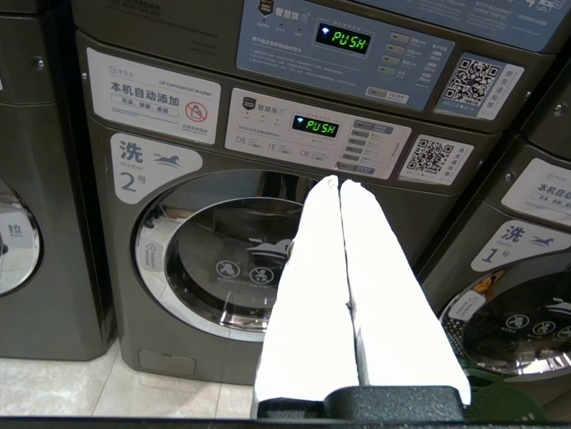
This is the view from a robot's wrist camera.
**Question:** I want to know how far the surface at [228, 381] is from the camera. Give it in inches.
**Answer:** 47.0

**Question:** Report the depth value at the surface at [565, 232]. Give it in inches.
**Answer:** 27.8

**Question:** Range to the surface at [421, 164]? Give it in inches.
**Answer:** 25.7

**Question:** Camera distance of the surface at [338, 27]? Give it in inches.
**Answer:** 19.6

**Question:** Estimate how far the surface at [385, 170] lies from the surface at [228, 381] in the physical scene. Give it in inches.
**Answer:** 33.9

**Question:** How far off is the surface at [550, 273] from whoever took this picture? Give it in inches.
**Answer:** 31.2

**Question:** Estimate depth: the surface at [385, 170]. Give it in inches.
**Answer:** 25.9

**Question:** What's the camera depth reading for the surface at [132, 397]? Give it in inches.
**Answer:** 44.9

